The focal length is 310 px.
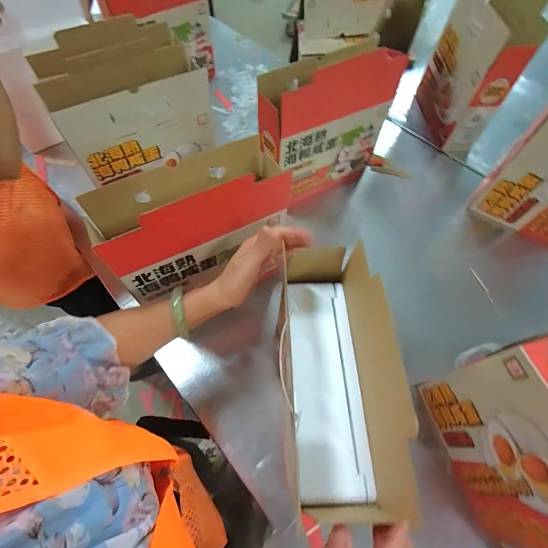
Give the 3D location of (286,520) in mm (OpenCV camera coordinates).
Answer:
(18, 387, 494)

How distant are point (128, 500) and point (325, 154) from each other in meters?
0.664

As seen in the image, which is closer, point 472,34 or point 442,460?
point 442,460

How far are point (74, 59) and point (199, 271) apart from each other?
1.388 feet

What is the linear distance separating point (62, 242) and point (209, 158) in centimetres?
38.7

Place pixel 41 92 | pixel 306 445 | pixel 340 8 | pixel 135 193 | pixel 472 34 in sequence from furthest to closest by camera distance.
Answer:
pixel 340 8 → pixel 472 34 → pixel 41 92 → pixel 135 193 → pixel 306 445

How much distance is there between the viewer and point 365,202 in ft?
2.568

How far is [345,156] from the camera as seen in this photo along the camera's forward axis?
723 millimetres

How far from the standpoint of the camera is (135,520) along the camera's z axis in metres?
0.232

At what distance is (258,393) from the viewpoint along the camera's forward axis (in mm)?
575

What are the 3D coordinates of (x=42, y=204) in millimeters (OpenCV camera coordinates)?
(-493, -149, 639)

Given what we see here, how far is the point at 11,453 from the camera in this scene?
0.640ft

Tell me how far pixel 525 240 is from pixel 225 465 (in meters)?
1.142

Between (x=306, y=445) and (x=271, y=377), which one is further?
(x=271, y=377)

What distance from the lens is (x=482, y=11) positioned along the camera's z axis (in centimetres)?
71.0

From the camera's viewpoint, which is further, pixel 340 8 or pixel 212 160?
pixel 340 8

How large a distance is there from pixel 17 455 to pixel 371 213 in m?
0.751

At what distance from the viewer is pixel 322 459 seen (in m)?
0.348

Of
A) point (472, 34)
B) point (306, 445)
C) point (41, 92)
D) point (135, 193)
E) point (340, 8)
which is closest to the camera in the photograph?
point (306, 445)

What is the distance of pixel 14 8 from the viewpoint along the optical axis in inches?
26.30

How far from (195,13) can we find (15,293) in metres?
0.893

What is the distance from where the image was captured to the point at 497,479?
425 mm

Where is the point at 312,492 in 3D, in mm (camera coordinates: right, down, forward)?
(39, 230, 331)
